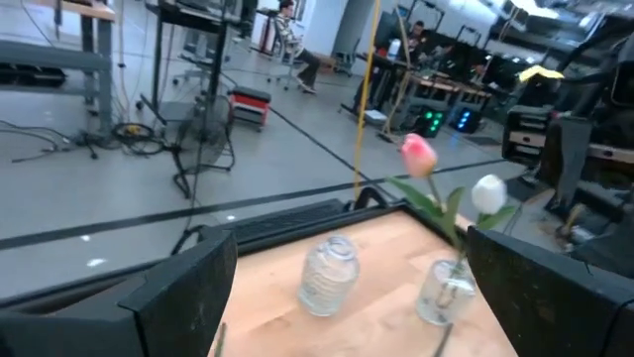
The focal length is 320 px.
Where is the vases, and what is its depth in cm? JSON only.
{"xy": [327, 276], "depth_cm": 40.2}
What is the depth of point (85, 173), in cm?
187.3
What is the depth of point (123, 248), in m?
1.481
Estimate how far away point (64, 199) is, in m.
1.637
